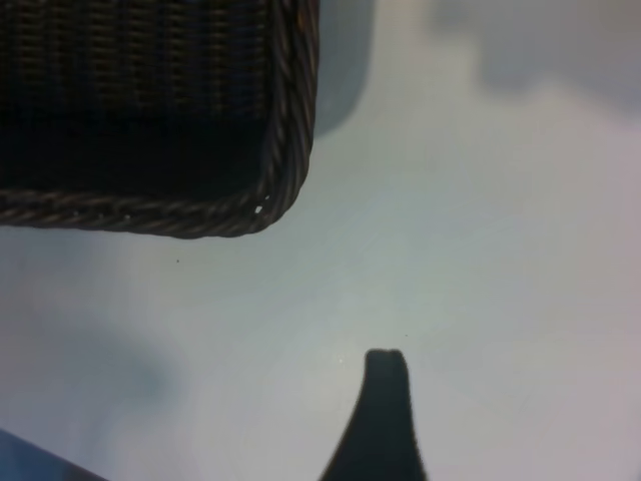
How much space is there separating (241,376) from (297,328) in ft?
0.150

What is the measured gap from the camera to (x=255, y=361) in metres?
0.303

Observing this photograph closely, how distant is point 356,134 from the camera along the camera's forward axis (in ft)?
0.927

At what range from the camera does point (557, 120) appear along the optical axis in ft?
0.860

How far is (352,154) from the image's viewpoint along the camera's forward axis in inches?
11.17

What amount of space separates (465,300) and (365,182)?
0.275 ft

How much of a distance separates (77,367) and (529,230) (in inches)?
10.98

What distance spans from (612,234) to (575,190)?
0.029m

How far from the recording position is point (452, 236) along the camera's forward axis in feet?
0.907

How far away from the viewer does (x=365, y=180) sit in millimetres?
283

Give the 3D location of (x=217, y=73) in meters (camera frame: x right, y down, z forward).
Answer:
(-0.057, -0.084, 0.277)

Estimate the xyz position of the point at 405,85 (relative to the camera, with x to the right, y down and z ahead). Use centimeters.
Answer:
(4.3, -7.7, 27.5)

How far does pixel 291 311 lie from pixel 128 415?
4.87 inches

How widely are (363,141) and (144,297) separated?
0.160 metres

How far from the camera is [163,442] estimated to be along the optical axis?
1.037ft

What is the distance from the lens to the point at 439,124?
27.3cm

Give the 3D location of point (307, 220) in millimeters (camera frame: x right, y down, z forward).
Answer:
(-9, -5, 291)

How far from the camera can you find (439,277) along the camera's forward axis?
28.0 centimetres
